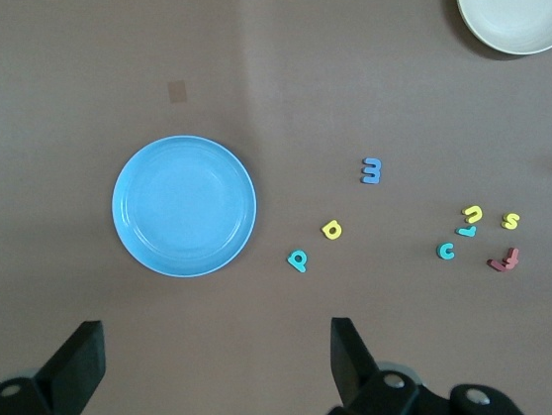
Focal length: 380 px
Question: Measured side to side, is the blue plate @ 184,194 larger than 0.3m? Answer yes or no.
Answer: No.

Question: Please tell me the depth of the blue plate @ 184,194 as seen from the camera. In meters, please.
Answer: Close to 0.548m.

